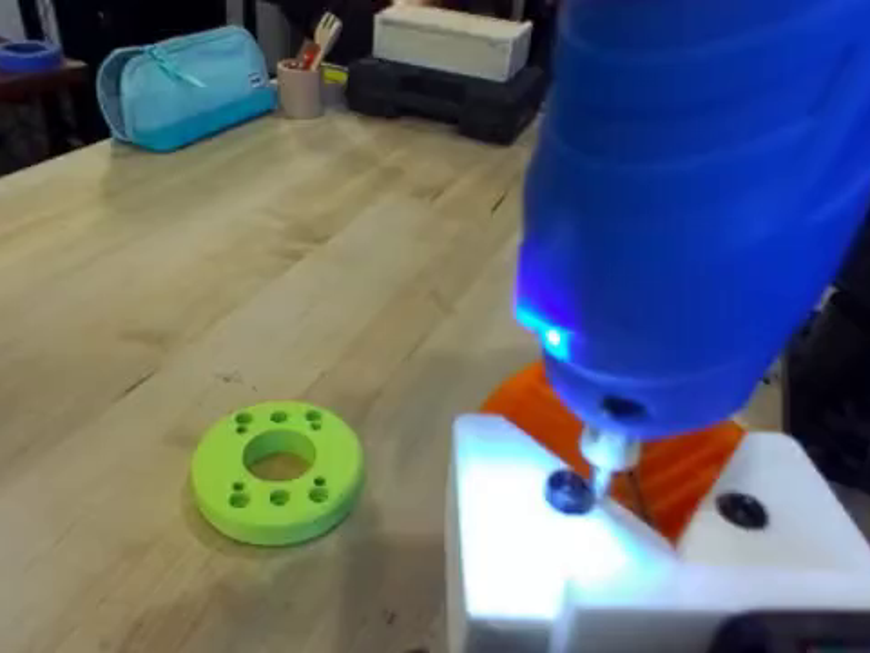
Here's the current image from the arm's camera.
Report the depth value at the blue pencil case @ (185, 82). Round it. 71 cm
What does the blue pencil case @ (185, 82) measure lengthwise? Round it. 20 cm
